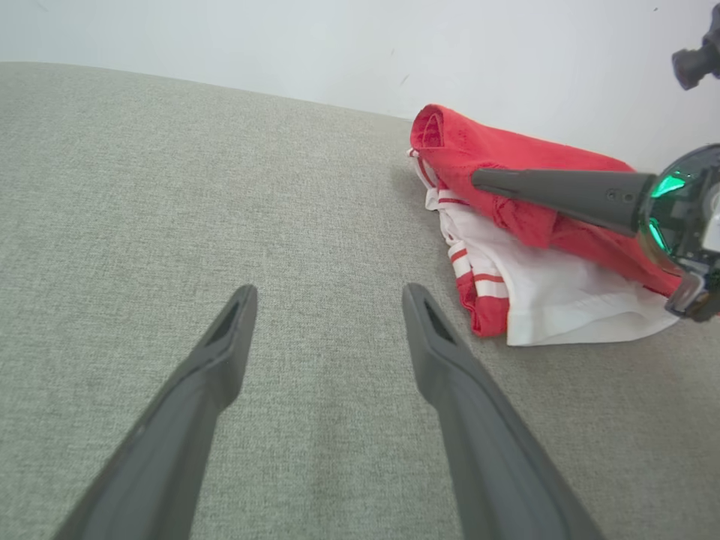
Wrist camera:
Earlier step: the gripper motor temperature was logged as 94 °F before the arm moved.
Query: How far do you reckon the spot at (34, 269) is from the spot at (70, 224)?
Result: The real-world distance between the spot at (34, 269) and the spot at (70, 224) is approximately 3.2cm.
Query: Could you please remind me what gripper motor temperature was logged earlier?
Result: The logged gripper motor temperature was 94 °F.
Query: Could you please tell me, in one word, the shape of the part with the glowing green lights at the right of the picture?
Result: Round
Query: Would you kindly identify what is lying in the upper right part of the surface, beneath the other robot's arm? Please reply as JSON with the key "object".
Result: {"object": "folded fabric"}
Query: The spot at (513, 271) or the spot at (180, 343): which one is farther away from the camera?
Result: When the spot at (513, 271) and the spot at (180, 343) are compared by camera distance, the farther is the spot at (513, 271).
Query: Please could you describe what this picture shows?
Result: Two grey gripper fingers reach over a grey-green fabric surface, while another robotic gripper on the right touches a red and white pile of folded cloth near a pale wall.
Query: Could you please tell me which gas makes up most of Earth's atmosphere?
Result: Nitrogen makes up most of Earth's atmosphere.
